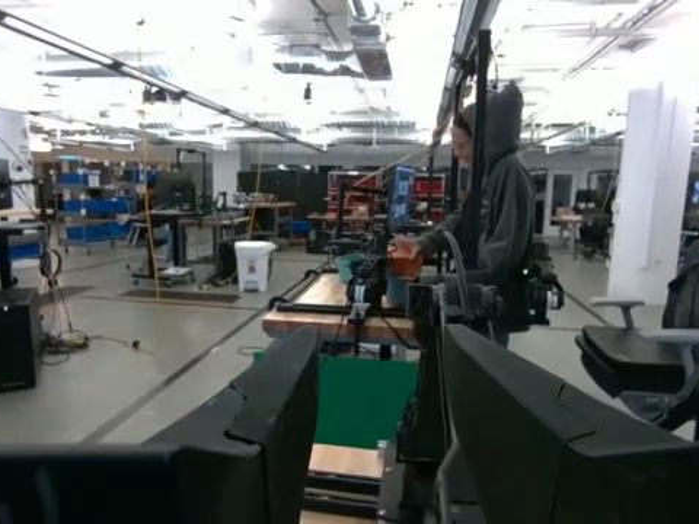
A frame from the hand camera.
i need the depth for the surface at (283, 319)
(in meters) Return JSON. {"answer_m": 1.780}
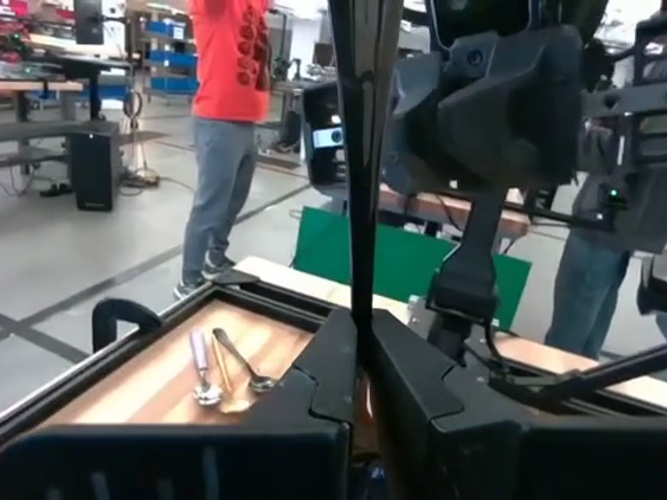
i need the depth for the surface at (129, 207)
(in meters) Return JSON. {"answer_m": 3.558}
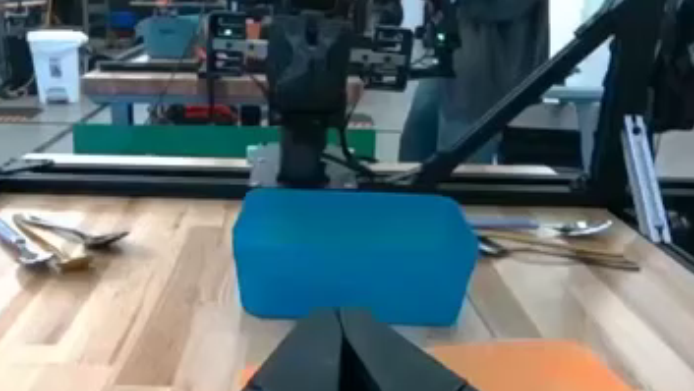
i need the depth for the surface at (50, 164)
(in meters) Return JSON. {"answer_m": 0.800}
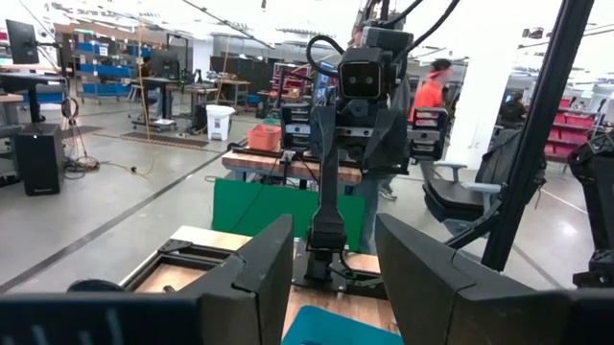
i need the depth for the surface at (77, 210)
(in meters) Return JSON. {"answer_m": 2.681}
